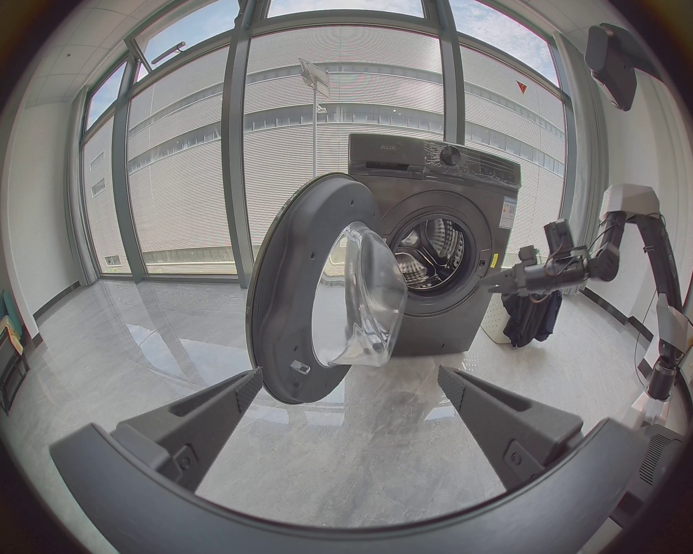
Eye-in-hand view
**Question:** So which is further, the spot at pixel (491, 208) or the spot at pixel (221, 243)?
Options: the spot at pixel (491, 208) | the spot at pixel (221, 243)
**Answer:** the spot at pixel (221, 243)

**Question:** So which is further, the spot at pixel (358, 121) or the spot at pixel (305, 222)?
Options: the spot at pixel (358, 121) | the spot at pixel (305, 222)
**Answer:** the spot at pixel (358, 121)

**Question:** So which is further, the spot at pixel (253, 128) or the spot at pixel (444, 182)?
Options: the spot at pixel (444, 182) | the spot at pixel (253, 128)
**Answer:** the spot at pixel (253, 128)

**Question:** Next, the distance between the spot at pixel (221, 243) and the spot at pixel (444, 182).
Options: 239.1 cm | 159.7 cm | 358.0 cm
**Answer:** 159.7 cm

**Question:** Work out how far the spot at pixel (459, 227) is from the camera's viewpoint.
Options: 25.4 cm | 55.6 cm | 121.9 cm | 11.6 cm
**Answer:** 55.6 cm

